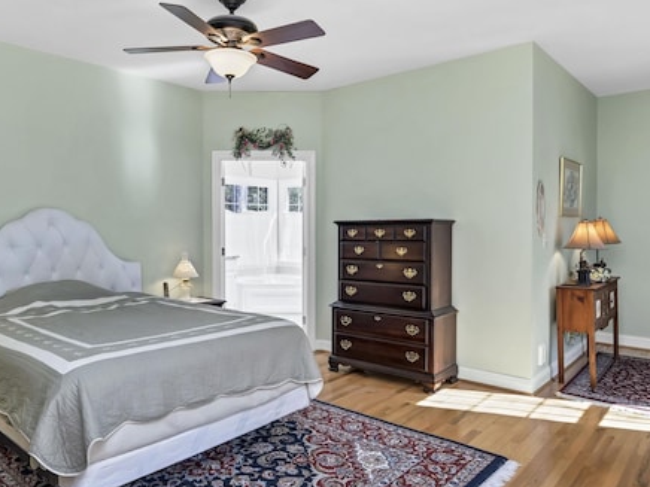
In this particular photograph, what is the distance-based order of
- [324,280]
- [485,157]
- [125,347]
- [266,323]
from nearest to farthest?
[125,347] < [266,323] < [485,157] < [324,280]

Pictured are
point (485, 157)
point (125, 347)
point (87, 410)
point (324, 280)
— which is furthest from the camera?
point (324, 280)

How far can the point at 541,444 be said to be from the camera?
10.6 ft

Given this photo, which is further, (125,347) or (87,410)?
(125,347)

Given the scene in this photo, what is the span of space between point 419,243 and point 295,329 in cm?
148

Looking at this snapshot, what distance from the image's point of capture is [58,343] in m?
2.55

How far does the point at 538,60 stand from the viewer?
4336 millimetres

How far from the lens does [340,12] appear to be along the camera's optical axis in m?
3.47

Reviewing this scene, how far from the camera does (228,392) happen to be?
8.88 feet

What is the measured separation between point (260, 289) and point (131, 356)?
15.4 ft

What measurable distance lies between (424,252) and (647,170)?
124 inches

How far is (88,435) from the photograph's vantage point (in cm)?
207

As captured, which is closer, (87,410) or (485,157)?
(87,410)

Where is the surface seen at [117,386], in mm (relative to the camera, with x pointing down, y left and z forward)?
(641, 931, 2210)

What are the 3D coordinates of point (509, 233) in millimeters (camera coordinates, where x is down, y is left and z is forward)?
(-78, -1459, 4355)

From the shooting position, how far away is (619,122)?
19.7 ft

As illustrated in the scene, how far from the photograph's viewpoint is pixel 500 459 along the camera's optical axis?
9.82ft

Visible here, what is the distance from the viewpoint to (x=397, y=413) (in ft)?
12.2

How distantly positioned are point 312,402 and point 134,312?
147cm

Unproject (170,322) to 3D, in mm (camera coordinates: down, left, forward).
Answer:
(487, 953, 3090)

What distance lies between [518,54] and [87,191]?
145 inches

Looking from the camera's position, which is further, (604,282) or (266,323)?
(604,282)

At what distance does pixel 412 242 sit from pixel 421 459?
6.01 ft
